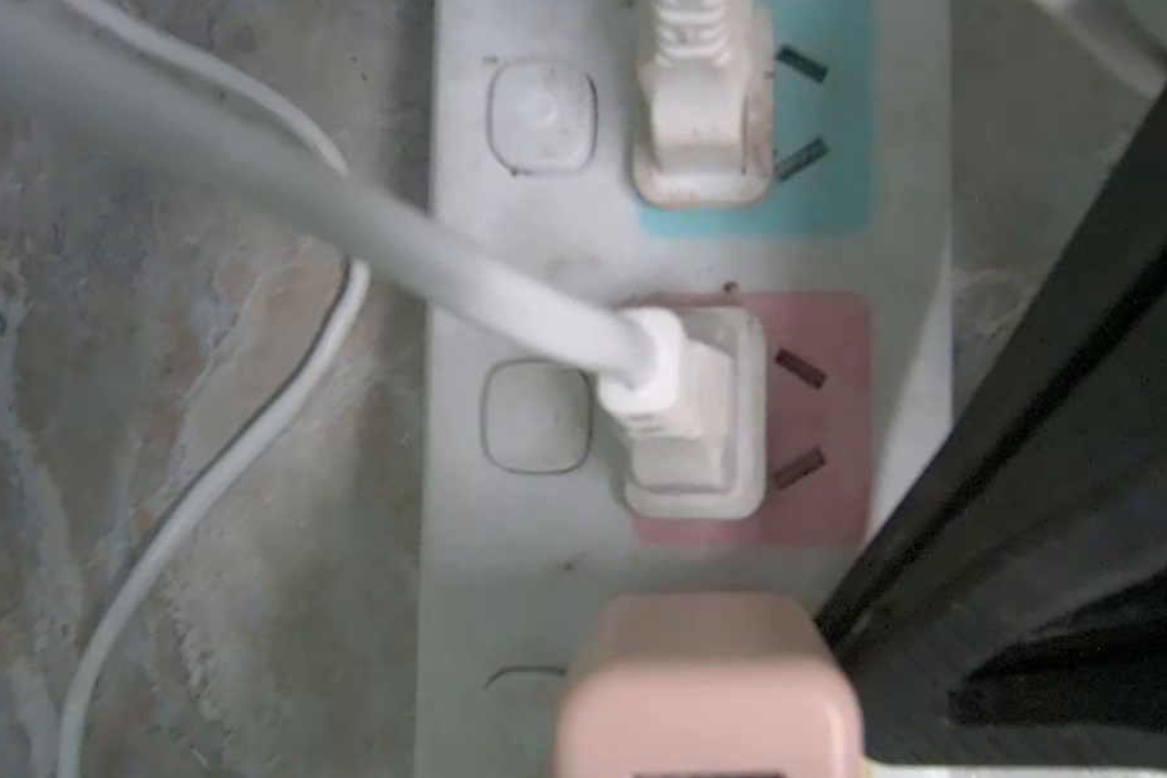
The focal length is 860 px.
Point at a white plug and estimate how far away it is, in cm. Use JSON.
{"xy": [699, 31], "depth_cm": 10.6}
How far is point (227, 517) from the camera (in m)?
0.156
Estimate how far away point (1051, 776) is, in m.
0.147
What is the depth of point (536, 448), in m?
0.123
